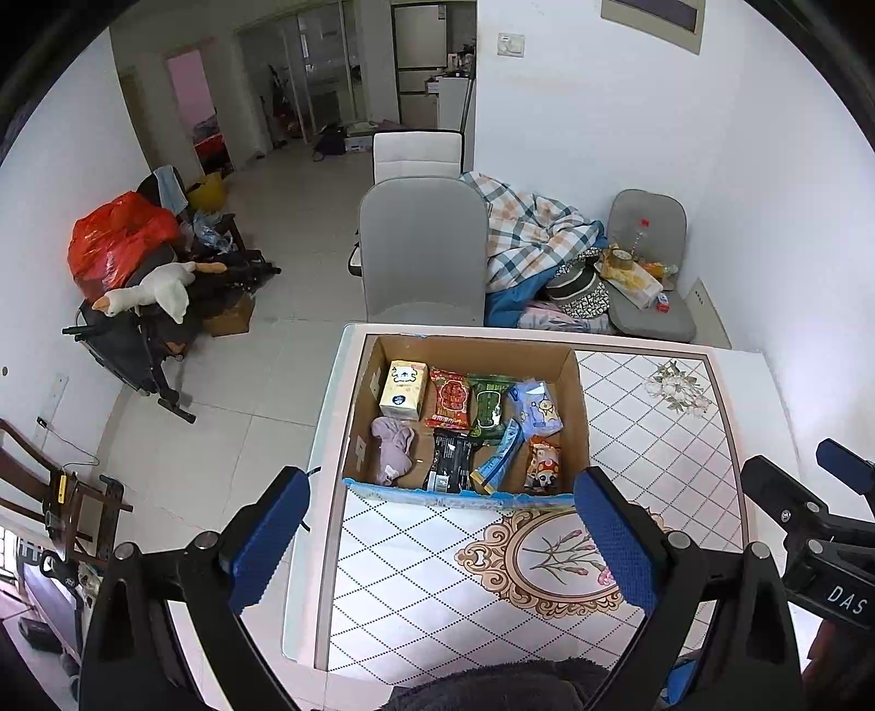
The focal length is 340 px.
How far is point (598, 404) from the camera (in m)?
0.576
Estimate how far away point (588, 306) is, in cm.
113.3
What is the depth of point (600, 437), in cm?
54.1
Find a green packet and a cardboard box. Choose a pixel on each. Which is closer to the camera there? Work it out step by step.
Green packet: at (487, 388), depth ≈ 53.6 cm
Cardboard box: at (232, 322), depth ≈ 156.9 cm
Depths: 53.6 < 156.9
Closer to the camera: green packet
